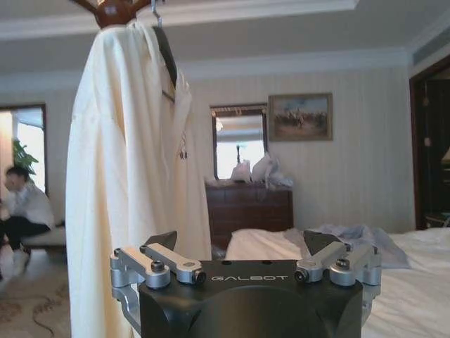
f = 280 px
What is the depth value of the spot at (242, 61)? Reply in plain English.
Somewhere near 11.6 feet.

Tell me if the spot at (415, 253) is nearer to the camera than 9 feet. Write 1 for yes and 0 for no.
1

How far is the spot at (45, 178) from me, looking through this camera? Reply in plain English.
The depth is 12.2 feet.

